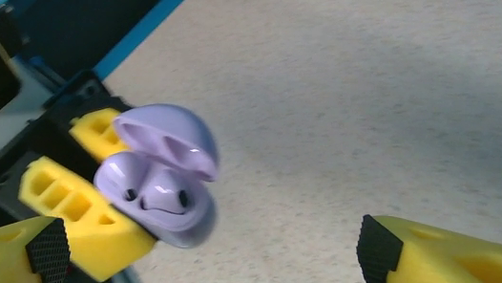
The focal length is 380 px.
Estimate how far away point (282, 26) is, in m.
0.574
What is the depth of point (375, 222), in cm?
8.4
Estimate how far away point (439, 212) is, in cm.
34.5
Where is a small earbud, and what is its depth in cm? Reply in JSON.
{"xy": [165, 191], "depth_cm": 12.1}
